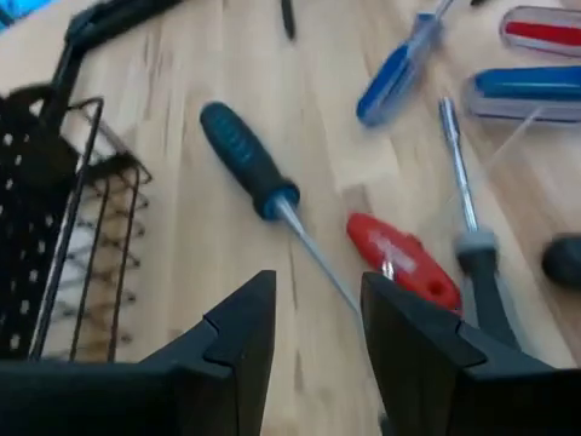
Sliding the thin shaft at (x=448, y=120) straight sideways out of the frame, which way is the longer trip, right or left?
Left.
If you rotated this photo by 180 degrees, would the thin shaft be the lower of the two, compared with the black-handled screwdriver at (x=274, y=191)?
Yes.
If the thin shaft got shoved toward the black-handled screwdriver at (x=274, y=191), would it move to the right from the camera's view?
No.
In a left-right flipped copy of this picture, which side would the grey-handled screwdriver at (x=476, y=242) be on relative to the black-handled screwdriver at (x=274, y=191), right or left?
Left.
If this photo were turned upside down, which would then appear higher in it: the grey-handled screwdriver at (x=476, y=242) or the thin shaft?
The grey-handled screwdriver.
